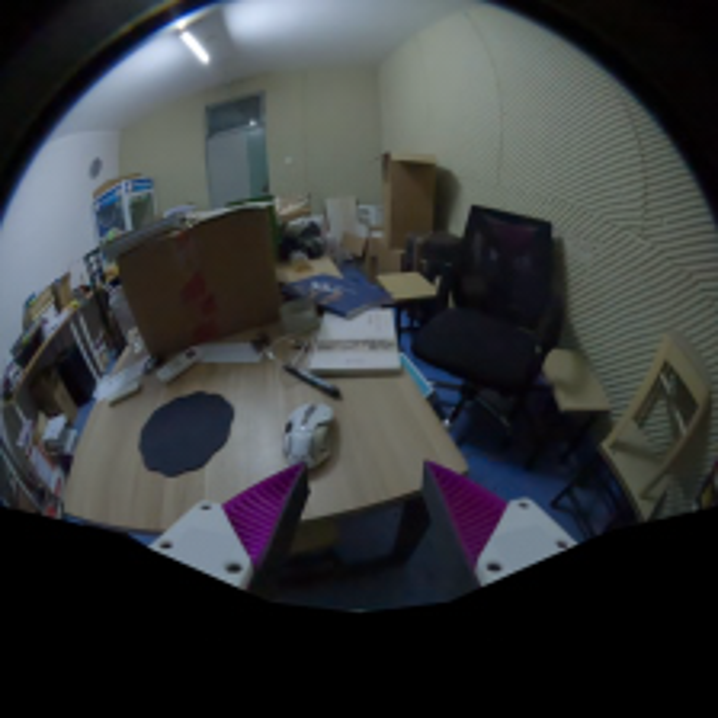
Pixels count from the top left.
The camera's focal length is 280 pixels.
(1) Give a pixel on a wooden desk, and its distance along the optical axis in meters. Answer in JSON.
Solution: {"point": [338, 450], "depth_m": 0.40}
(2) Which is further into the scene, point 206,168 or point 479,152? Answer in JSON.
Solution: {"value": "point 206,168"}
